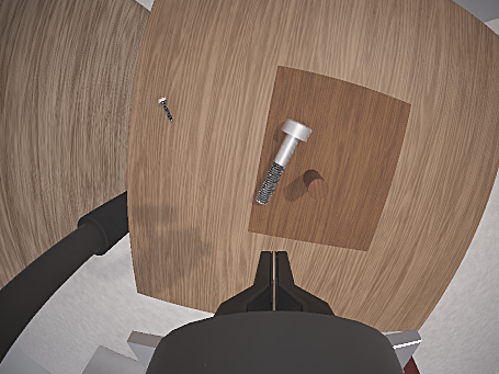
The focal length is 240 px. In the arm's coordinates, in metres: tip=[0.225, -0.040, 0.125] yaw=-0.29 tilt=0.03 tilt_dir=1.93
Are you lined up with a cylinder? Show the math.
Cylinder: at (315, 184)
Going straight down, the gripper lands at: (276, 174)
Offset right in the picture ≈ 0.049 m
Offset up in the picture ≈ -0.005 m
Picture right, in the arm's axes = (cos(yaw), sin(yaw)) = (cos(-0.29), sin(-0.29)) = (0.958, -0.286)
Picture up, in the arm's axes = (-sin(yaw), cos(yaw)) = (0.286, 0.958)
Move = offset right × picture right + offset up × picture up = 0.049 × (0.958, -0.286) + (-0.005) × (0.286, 0.958) = (0.046, -0.019) m
New position = tip + move = (0.225, -0.040) + (0.046, -0.019) = (0.271, -0.059) m
Length of the move = √(0.046² + (-0.019)²) = 0.050 m
Lined up (within 0.02 m)? 0.050 ≥ 0.02, so no
